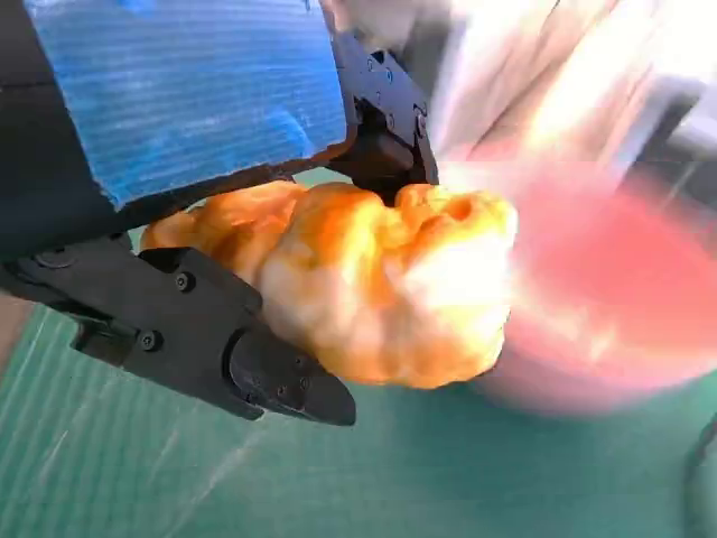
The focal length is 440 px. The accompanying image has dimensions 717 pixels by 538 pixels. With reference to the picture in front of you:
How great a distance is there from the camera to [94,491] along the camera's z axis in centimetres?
21.3

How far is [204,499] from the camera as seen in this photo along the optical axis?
0.220 m

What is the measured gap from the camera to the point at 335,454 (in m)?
0.248

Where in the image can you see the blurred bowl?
(604, 303)

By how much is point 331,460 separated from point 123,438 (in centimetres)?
11.2

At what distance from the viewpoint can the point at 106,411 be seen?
24.2 cm

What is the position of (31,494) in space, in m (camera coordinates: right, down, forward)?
(-0.155, 0.106, 0.208)

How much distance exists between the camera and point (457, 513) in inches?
9.24

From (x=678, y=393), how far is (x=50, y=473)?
0.407 m

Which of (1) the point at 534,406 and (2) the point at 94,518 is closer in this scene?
(2) the point at 94,518

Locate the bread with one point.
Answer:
(381, 281)

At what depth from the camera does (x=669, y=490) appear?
0.266 metres

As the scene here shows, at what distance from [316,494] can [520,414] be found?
0.145 meters

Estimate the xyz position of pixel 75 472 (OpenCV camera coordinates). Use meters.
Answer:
(-0.141, 0.100, 0.218)

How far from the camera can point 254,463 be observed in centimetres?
23.7

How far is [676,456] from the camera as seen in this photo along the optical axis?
285 mm
